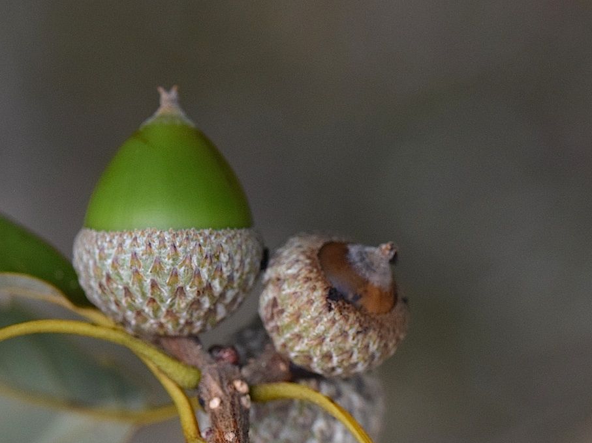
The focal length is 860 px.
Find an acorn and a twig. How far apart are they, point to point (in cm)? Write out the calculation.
Acorn: pixel (167, 231), depth ≈ 7.0 cm
Twig: pixel (221, 410), depth ≈ 7.0 cm
Offset in the image plane ≈ 1.5 cm
Depth offset = 7.0 - 7.0 = 0.0 cm
Distance = sqrt(offset in the image plane^2 + depth offset^2) = sqrt(1.5^2 + 0.0^2) = 1.5 cm
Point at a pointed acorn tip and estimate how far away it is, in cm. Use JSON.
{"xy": [169, 109], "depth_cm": 7.4}
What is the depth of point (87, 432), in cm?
9.6
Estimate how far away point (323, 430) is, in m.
0.083
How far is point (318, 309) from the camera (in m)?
0.072
